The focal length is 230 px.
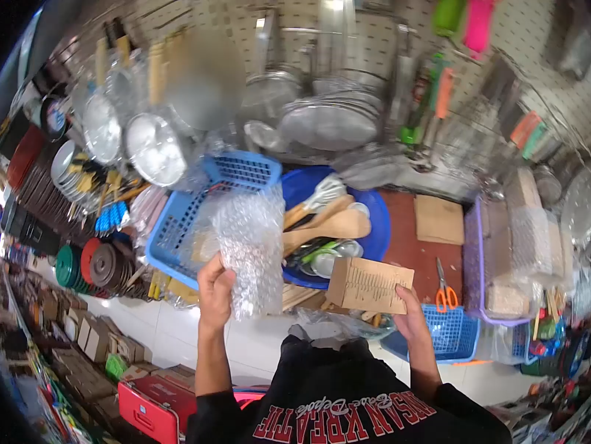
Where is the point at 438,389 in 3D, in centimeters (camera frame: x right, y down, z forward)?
(26.3, 32.4, 28.0)

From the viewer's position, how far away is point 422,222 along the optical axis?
0.69 metres

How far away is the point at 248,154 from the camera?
2.199 feet

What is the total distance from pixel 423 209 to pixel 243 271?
27.01 inches

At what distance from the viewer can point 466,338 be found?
78.8 cm

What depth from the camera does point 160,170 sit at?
1.569 ft

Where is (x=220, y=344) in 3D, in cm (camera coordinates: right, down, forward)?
(-12.2, 19.1, 30.8)

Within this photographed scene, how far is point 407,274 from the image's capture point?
357 mm

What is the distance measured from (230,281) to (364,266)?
8.21 inches

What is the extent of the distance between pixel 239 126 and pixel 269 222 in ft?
1.09

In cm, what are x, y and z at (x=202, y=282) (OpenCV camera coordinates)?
(-11.8, 7.5, 26.2)

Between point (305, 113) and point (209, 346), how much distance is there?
0.38m

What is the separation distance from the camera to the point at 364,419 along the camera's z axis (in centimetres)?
19.3

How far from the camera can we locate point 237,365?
4.336 ft

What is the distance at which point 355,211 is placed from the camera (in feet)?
2.07

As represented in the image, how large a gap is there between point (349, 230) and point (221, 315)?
1.445 feet

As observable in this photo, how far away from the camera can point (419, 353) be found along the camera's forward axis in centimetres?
32.9
